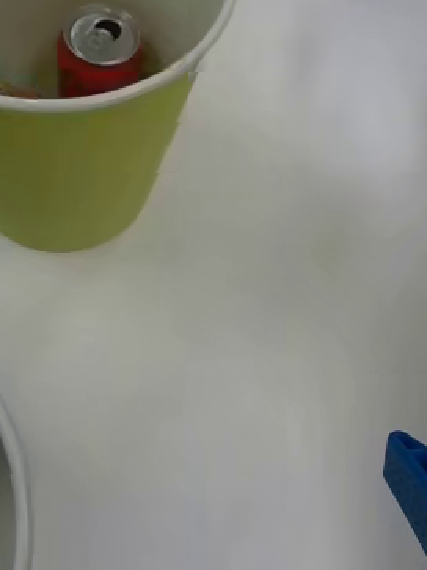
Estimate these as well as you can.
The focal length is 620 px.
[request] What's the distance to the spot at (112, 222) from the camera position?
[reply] Roughly 18.7 inches.
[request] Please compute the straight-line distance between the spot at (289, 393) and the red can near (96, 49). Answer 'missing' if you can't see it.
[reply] Roughly 11.7 inches.
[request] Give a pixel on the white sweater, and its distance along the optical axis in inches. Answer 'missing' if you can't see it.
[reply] missing
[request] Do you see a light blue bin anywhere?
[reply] No.
